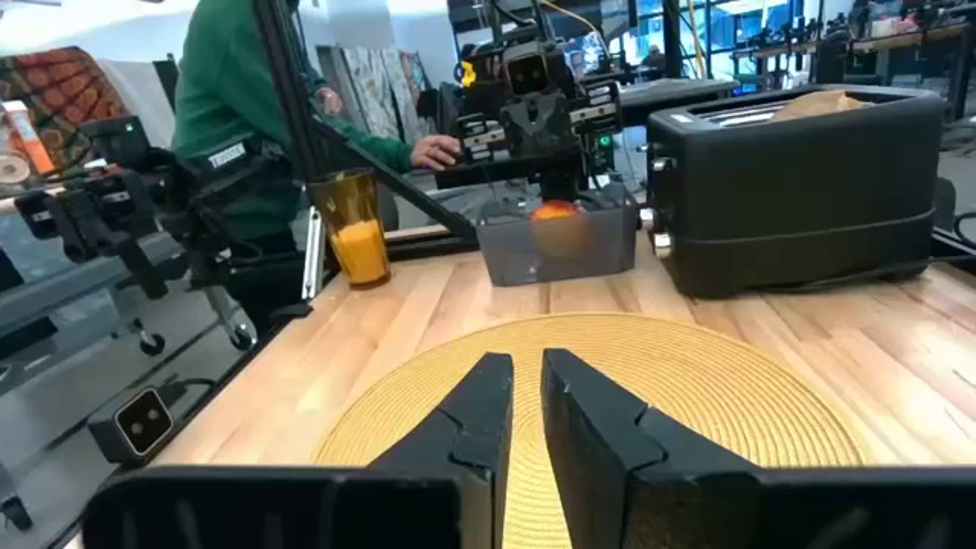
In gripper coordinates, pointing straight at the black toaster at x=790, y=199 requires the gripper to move down.
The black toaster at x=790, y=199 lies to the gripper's right.
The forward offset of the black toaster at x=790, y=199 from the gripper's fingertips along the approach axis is 0.348 meters.
